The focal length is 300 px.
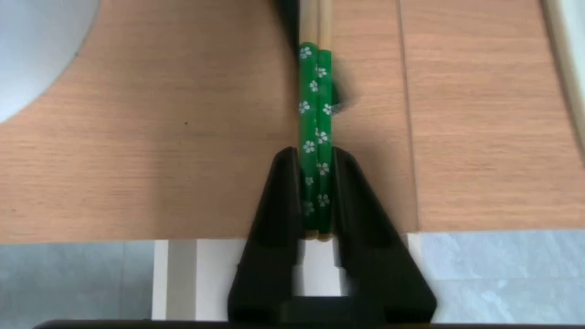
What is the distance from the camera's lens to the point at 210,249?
0.533 meters

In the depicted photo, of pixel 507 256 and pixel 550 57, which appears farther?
pixel 507 256

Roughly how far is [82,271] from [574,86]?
106.5 cm

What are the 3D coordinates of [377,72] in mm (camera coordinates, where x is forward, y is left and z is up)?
(143, -42, 44)

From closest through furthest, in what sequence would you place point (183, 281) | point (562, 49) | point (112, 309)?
1. point (562, 49)
2. point (183, 281)
3. point (112, 309)

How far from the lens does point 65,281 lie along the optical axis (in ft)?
2.749

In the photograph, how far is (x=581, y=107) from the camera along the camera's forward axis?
0.453 ft

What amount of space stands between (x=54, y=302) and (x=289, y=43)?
1.054m

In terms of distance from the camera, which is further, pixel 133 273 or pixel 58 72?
pixel 133 273

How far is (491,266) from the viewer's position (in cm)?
83.6

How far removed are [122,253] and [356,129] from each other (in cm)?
90.8

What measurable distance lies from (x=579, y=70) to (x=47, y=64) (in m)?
0.255

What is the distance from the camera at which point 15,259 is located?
0.850 m

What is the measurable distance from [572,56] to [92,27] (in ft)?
0.763

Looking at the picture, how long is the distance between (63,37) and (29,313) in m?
1.042

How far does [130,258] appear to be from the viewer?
0.839 metres

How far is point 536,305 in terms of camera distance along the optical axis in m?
0.822

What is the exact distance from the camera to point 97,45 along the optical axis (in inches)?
5.69

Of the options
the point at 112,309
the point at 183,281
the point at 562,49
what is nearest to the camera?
the point at 562,49

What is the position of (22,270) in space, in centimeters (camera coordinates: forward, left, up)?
(84.6, 76.8, -30.1)

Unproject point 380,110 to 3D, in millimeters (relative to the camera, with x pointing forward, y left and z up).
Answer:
(140, -42, 26)

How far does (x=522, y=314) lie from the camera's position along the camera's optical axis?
81.7 centimetres
